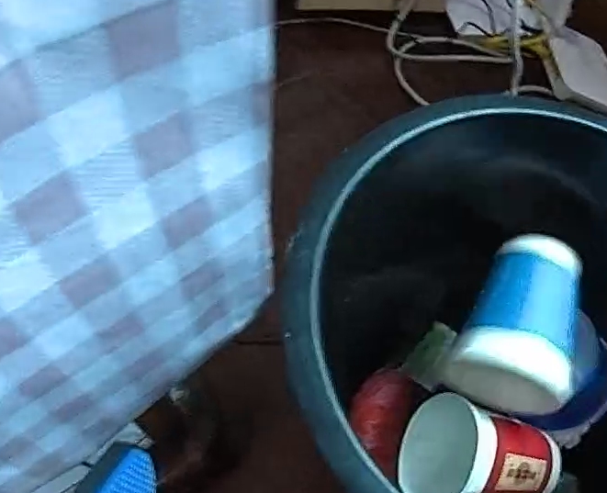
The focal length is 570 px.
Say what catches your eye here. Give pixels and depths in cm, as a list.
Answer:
- dark blue cup [598,388]: 31.4 cm
- black trash bin [309,251]: 21.8 cm
- blue-and-white paper cup [520,319]: 27.3 cm
- red-and-white cup [474,462]: 27.0 cm

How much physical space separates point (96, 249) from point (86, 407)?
8.2 centimetres

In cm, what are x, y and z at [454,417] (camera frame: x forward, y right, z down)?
(29.1, 8.2, 9.4)

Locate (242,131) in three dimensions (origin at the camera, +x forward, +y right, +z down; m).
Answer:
(0.135, -0.015, -0.028)

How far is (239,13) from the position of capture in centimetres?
10.5

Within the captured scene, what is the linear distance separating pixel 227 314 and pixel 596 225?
229mm

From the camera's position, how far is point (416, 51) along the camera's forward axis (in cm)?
67.0

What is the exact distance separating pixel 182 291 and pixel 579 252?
0.26 meters

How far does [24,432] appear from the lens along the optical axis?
0.554 feet

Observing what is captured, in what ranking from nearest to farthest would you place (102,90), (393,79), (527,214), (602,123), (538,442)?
(102,90), (602,123), (538,442), (527,214), (393,79)

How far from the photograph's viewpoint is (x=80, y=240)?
0.415 feet

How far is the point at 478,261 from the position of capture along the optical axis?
1.203 feet

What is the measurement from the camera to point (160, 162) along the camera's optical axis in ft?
0.41

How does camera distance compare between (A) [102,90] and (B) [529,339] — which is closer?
(A) [102,90]

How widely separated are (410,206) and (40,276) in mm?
213

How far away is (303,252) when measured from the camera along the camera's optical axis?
0.22m

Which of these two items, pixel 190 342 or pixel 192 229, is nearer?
pixel 192 229

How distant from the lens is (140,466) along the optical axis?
0.11 metres
